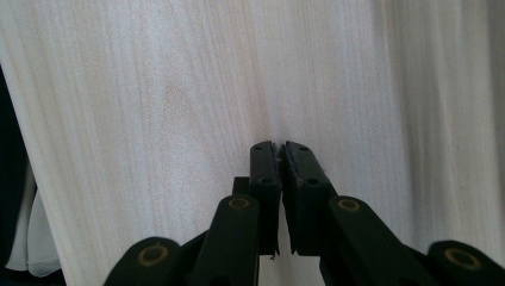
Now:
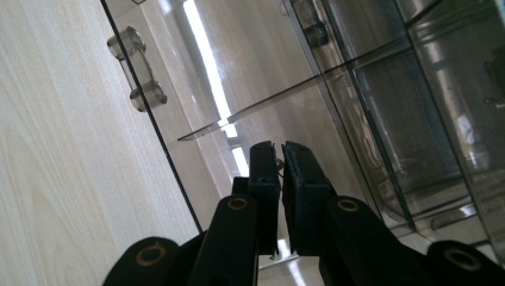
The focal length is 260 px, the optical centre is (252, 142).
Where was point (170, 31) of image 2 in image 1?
out of view
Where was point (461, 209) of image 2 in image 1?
out of view
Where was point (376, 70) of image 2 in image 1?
out of view
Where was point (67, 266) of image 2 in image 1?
[198, 202]
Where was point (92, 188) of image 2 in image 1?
[262, 97]
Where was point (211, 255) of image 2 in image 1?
on the gripper
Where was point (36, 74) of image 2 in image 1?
out of view
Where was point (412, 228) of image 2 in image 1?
out of view
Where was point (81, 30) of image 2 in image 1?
out of view
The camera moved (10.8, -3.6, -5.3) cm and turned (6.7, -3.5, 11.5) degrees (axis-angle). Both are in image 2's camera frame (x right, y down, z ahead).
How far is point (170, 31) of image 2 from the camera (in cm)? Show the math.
In image 1: out of view, so can't triangulate
Depth ≈ 15.3 cm
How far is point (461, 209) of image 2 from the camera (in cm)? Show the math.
In image 1: out of view, so can't triangulate
Depth ≈ 14.6 cm
